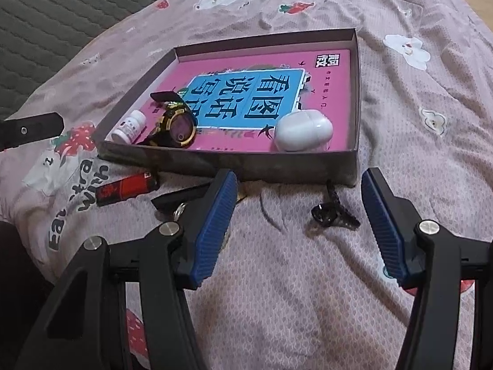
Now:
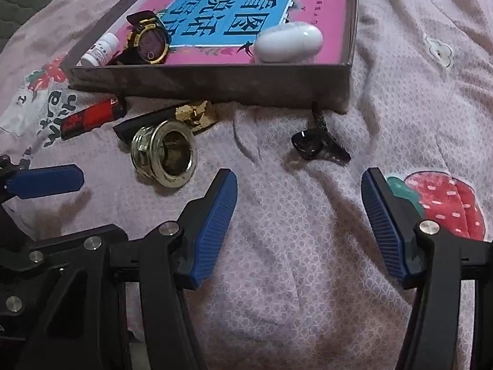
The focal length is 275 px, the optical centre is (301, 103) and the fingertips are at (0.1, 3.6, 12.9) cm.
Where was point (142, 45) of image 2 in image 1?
[173, 128]
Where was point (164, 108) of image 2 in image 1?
[198, 185]
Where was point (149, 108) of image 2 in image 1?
[182, 183]
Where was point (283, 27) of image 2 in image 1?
[298, 117]
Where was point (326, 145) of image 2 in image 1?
[340, 215]
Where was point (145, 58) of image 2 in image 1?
[176, 139]
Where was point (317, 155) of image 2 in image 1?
[332, 222]
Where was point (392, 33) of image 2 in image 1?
[391, 112]
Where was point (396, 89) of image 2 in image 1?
[396, 163]
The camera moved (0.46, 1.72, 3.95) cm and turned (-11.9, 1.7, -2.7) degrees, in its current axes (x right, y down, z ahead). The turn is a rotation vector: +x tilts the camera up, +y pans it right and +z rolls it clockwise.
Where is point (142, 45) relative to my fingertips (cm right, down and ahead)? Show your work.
Same point in image 1: (173, 128)
Lens distortion: too large to triangulate
Estimated depth ≈ 20.5 cm
Right of the camera ≈ -13.7 cm
Down from the camera ≈ -5.0 cm
From the fingertips = (right, down, depth) - fingertips = (-13.7, -5.0, 20.5) - (0.1, 3.6, 12.9) = (-13.8, -8.6, 7.6) cm
If I closed now, would that point be between the fingertips? no
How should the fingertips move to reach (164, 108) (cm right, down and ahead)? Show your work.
Same point in image 1: (198, 185)
Lens distortion: too large to triangulate
Estimated depth ≈ 19.2 cm
Right of the camera ≈ -10.5 cm
Down from the camera ≈ 0.4 cm
From the fingertips = (right, down, depth) - fingertips = (-10.5, 0.4, 19.2) - (0.1, 3.6, 12.9) = (-10.6, -3.2, 6.3) cm
If I closed now, would that point be between the fingertips? no
